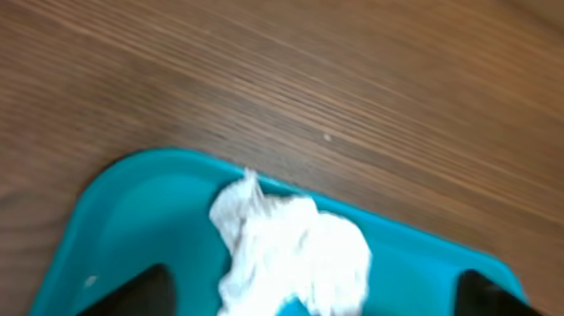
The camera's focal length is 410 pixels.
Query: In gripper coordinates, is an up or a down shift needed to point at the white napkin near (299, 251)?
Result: Move down.
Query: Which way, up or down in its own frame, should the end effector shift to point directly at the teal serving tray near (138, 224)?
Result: You'd move down.
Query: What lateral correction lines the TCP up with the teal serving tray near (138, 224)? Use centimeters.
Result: Maybe 9.7 centimeters to the left.
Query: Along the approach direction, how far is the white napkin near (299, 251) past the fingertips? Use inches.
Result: 4.3 inches ahead.
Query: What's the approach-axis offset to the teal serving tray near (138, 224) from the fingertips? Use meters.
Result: 0.108 meters or so.
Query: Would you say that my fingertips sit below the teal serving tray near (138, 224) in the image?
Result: Yes.
